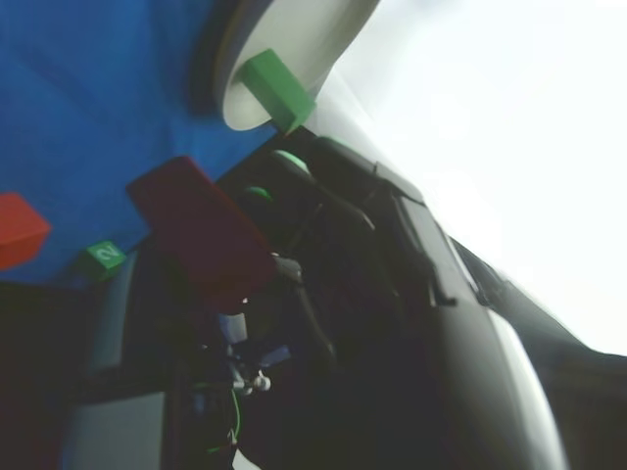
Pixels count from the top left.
I'm trying to figure out if the point at (405, 48) or the point at (540, 19) is closer to the camera. Which? -> point at (540, 19)
What depth would a depth sensor at the camera report for the point at (576, 275)? Use inches. -> 21.2
Compared with the point at (389, 147), is the point at (138, 24) closer to the camera? True or false? -> true
Tell me whether the point at (444, 23) is closer to the camera than the point at (545, 182). True or false? -> true
I need the actual distance from the point at (545, 182) to the point at (405, 48), not the on-screen one. Use inches. -> 10.6
